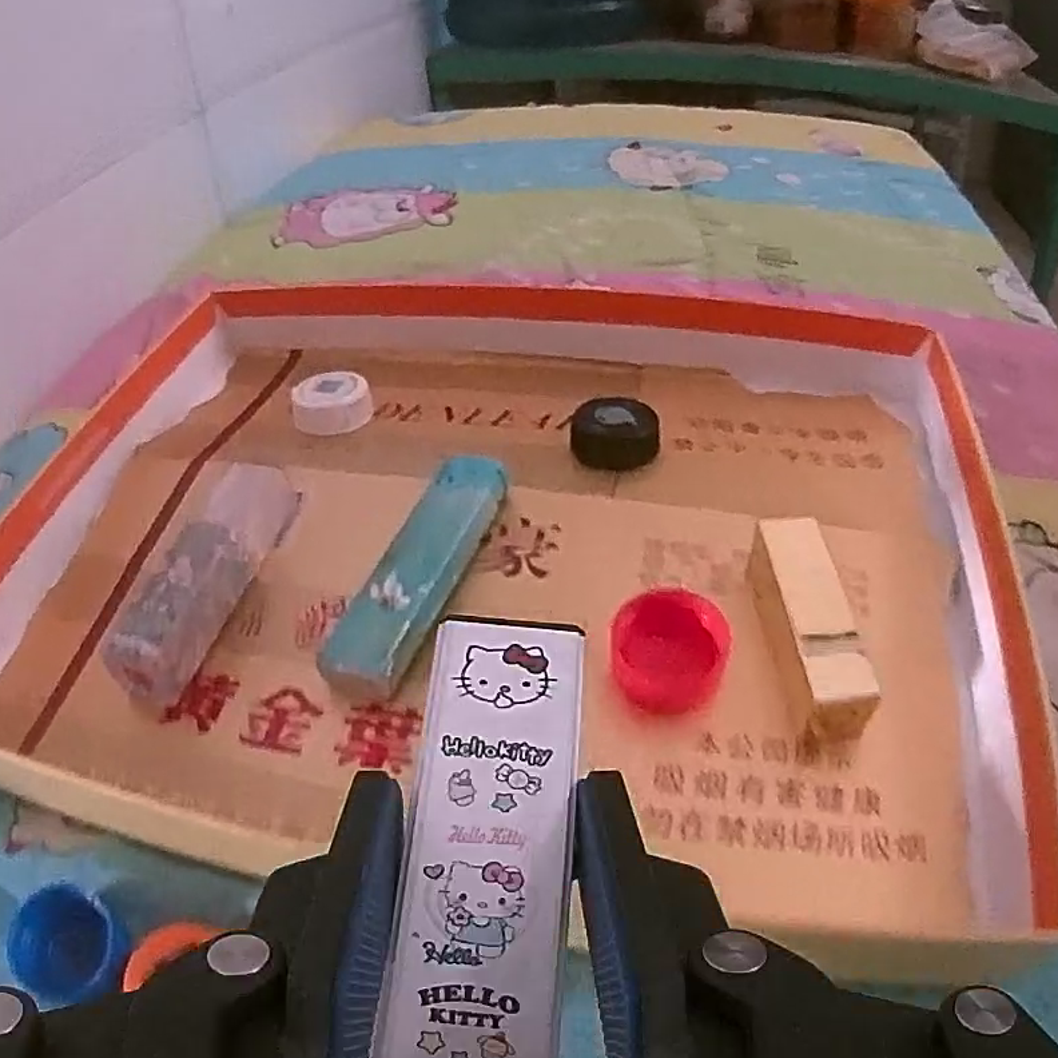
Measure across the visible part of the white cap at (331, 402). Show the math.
True size: about 3.0 cm
Endpoints: (290, 409), (371, 397)
Apparent size = sqrt((371 - 290)^2 + (409 - 397)^2) = 82 px
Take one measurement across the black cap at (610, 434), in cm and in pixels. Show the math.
True size: about 2.9 cm
Endpoints: (569, 434), (660, 434)
Apparent size = 660 - 569 = 91 px
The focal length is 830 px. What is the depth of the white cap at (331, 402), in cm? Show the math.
Distance from the camera = focal length * true size / apparent size = 830 * 3.0 / 82 = 30.4 cm
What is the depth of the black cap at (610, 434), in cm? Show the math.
Distance from the camera = focal length * true size / apparent size = 830 * 2.9 / 91 = 26.5 cm
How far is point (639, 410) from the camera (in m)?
0.267
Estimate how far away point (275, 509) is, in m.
0.247
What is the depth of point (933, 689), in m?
0.195
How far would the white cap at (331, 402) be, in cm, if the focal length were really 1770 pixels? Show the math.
Distance from the camera = focal length * true size / apparent size = 1770 * 3.0 / 82 = 64.8 cm
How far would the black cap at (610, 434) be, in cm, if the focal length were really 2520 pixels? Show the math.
Distance from the camera = focal length * true size / apparent size = 2520 * 2.9 / 91 = 80.3 cm
